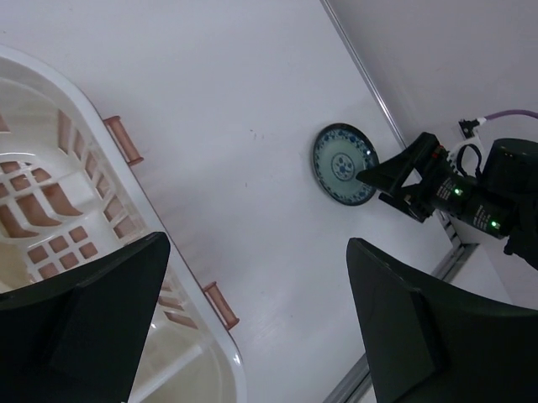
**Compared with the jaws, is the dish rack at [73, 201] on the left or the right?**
Left.

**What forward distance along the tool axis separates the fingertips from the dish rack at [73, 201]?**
140 millimeters.

